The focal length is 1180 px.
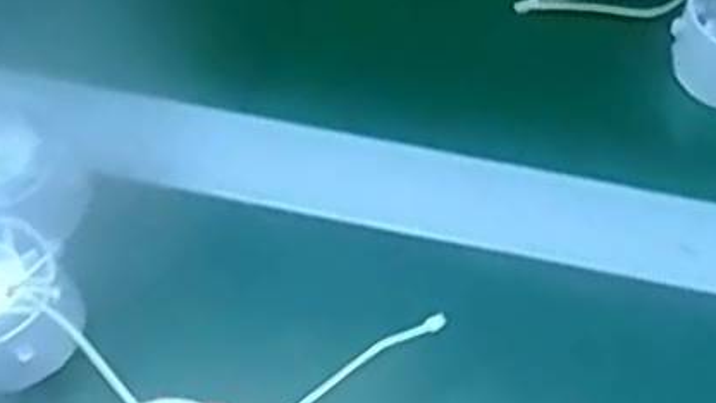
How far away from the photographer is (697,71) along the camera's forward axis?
0.462 metres

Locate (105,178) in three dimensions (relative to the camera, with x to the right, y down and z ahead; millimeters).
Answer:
(-92, -8, 449)

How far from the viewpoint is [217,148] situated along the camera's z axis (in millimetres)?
470

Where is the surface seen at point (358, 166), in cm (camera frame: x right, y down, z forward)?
(0.1, -1.3, 45.8)

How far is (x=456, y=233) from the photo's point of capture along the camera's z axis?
43.6cm

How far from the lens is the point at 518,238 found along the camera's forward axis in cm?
43.4

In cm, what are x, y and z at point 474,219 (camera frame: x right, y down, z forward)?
(4.4, 0.7, 44.0)

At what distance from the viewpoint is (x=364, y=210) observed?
1.462 ft

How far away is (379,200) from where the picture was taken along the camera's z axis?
44.8 cm

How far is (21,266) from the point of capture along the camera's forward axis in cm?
41.1

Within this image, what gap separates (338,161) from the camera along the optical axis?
0.461 m

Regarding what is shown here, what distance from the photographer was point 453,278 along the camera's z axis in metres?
0.431
